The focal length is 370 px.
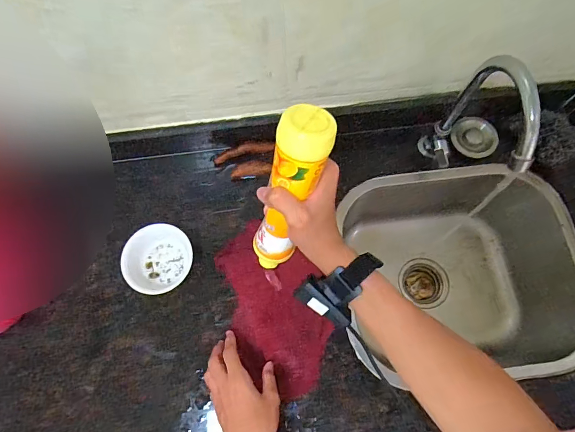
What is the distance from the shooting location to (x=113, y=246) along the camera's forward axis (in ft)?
2.10

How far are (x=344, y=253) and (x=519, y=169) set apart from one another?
241 mm

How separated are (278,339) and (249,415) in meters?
0.15

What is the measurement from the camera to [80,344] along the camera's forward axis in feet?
1.94

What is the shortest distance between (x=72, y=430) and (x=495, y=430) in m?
0.57

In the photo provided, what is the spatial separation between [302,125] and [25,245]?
745 millimetres

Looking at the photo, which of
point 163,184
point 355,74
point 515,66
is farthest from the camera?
point 163,184

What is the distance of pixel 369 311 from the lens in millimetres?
378

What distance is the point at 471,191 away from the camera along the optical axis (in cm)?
74.5

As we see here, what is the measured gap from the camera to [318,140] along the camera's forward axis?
31.7 cm

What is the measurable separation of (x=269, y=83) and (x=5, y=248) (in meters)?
0.64

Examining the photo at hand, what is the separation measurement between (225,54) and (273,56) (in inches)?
2.68

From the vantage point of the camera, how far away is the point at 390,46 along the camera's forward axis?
0.51 m

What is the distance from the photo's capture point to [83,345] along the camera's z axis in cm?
59.3

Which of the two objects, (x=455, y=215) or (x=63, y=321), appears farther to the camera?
(x=455, y=215)

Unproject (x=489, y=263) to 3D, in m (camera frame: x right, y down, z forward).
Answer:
(0.439, 0.103, 0.798)

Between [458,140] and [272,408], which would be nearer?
[272,408]

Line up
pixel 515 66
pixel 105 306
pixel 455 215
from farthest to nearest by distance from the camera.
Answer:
pixel 455 215, pixel 105 306, pixel 515 66

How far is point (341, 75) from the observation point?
553 millimetres

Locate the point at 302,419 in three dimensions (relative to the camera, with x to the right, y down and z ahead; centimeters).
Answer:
(2.3, 31.5, 56.7)

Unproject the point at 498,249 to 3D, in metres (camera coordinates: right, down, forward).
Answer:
(0.456, 0.072, 0.792)

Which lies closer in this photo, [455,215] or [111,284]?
[111,284]

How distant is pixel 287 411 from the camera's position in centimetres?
56.9
